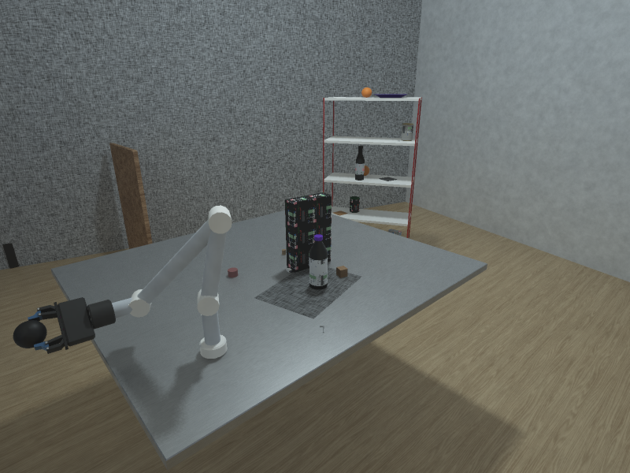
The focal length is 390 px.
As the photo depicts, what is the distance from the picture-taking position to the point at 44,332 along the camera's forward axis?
913 millimetres

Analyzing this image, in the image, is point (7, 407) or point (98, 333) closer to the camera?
point (98, 333)

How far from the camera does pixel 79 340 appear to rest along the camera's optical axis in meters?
0.94

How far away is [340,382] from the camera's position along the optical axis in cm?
199.7

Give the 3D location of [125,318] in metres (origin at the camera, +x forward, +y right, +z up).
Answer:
(1.216, -0.597, -0.257)

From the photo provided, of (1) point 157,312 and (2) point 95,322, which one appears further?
(1) point 157,312

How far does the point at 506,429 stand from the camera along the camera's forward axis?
1.72 m

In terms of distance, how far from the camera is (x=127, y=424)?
1.75 meters

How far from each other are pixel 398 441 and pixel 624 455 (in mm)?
925

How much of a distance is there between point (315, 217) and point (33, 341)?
94.2cm

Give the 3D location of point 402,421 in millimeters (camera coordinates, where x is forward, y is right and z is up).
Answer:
(1764, 401, -844)

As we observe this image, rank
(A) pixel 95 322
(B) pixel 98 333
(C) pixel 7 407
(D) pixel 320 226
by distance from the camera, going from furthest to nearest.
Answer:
(C) pixel 7 407, (D) pixel 320 226, (B) pixel 98 333, (A) pixel 95 322

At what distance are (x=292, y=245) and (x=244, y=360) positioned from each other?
550 mm

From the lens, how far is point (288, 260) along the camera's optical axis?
5.011 feet

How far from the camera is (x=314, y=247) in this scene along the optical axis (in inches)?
52.82

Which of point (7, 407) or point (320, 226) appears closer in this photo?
point (320, 226)

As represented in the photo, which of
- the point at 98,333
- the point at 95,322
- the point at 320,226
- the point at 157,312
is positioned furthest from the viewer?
the point at 320,226

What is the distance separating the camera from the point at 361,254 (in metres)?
1.68

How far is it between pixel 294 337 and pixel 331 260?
0.55 m

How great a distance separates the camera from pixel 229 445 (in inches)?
64.91

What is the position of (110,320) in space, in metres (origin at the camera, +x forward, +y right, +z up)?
(0.987, -0.523, -0.215)

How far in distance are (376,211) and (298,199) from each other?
1.55 metres

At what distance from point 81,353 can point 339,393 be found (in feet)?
4.93
